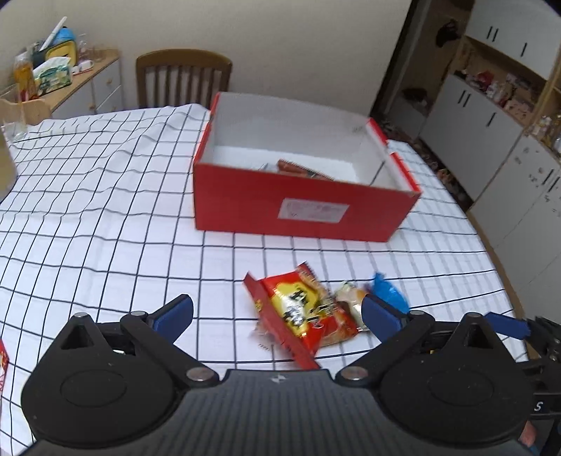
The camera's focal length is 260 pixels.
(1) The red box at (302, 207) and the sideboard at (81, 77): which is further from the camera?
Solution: The sideboard.
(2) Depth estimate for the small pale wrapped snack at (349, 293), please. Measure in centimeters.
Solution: 28.0 cm.
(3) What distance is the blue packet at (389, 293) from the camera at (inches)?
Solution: 10.6 in.
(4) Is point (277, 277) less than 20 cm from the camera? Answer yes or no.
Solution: No.
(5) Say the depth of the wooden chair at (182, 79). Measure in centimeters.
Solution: 99.2 cm.
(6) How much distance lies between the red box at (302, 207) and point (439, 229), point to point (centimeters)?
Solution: 31.8 cm.
